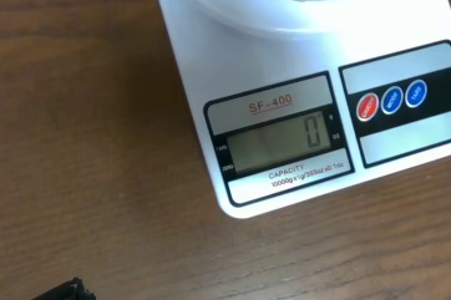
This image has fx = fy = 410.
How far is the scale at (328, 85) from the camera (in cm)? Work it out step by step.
Actual size ≈ 15.1 cm
Edges: (183, 85), (450, 8)
Size in the image = sqrt((450 - 183)^2 + (85 - 8)^2) = 278 px
Distance = focal length * actual size / size in the image = 410 * 15.1 / 278 = 22.3 cm
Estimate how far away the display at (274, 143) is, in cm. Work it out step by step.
Actual size ≈ 5.0 cm
Edges: (232, 155), (326, 129)
Size in the image = sqrt((326 - 232)^2 + (155 - 129)^2) = 98 px
Distance = focal length * actual size / size in the image = 410 * 5.0 / 98 = 20.9 cm
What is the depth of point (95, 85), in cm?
21.7
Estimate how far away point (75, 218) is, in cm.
21.1
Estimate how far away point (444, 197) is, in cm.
23.5
